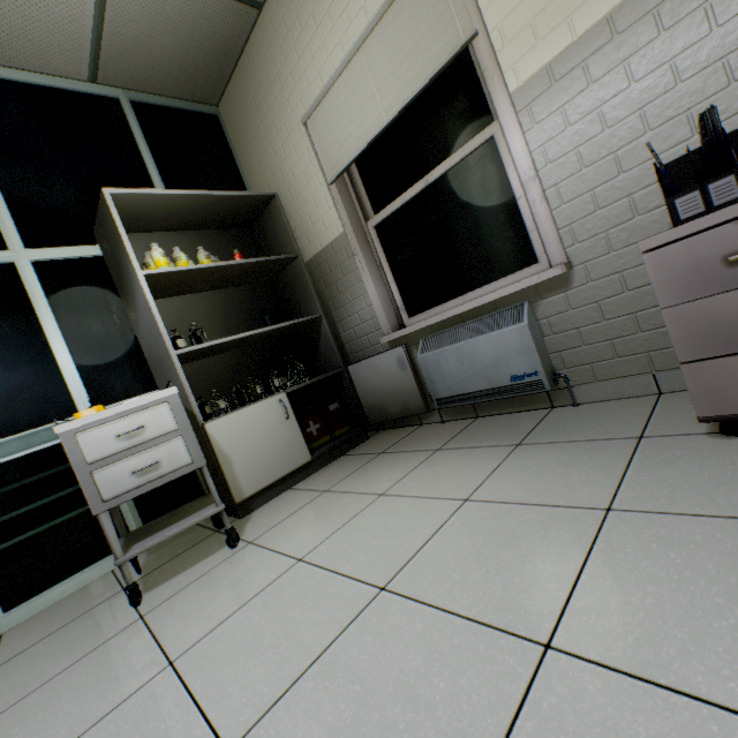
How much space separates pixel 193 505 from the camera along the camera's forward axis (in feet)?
6.81

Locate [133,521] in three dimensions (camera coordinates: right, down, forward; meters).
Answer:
(-1.52, 0.99, 2.38)

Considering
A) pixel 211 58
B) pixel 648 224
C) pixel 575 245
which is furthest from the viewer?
pixel 211 58

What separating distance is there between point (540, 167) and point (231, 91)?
2.90 metres

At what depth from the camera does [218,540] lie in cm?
207

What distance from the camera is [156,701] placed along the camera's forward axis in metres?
1.01

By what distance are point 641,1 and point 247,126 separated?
2883 mm

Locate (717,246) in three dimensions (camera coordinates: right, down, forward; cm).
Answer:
(101, -35, 107)

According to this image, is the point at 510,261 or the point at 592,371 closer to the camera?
the point at 592,371

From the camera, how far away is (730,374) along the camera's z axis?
1.13m

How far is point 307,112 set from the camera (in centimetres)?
263

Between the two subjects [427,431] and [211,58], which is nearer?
[427,431]

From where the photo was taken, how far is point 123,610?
5.40 ft

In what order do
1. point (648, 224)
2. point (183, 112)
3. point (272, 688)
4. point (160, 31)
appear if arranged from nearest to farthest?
point (272, 688)
point (648, 224)
point (160, 31)
point (183, 112)

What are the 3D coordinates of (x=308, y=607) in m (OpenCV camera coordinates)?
(-0.19, 0.75, 1.17)

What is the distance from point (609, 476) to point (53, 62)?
4053 millimetres

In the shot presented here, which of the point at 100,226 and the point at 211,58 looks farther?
the point at 211,58

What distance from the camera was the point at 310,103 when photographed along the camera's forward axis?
8.77ft

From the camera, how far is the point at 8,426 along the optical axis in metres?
2.13

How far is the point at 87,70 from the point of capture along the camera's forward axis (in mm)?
2656

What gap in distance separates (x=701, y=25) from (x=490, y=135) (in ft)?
2.86

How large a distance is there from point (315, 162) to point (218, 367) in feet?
5.73

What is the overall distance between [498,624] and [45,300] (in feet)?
9.69
